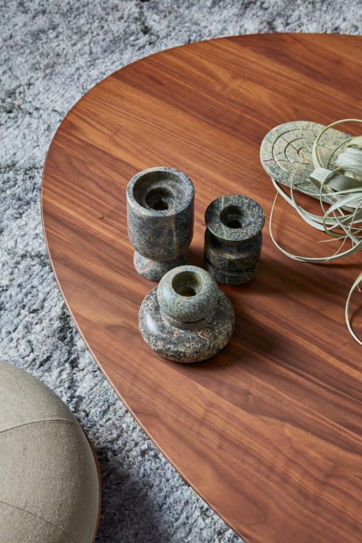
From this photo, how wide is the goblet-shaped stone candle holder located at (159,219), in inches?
3.0

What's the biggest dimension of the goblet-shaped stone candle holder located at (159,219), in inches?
5.2

